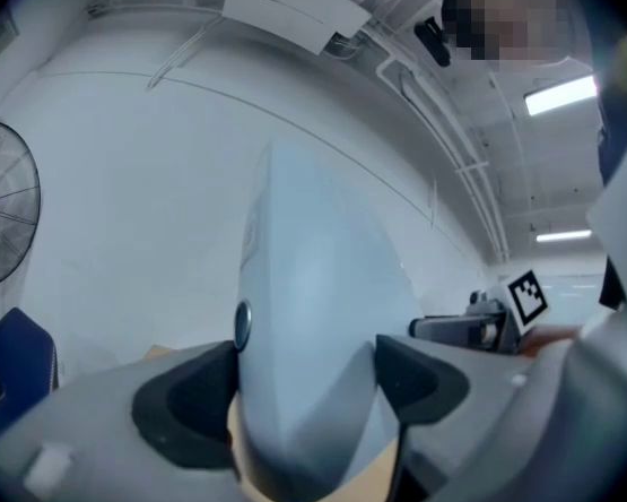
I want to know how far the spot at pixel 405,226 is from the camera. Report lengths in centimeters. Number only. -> 136.3
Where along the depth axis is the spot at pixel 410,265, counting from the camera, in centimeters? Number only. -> 137.0
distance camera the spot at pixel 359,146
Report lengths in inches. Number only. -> 47.9
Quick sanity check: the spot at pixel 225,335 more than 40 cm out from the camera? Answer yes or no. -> Yes
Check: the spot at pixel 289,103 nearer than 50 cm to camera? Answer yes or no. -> No
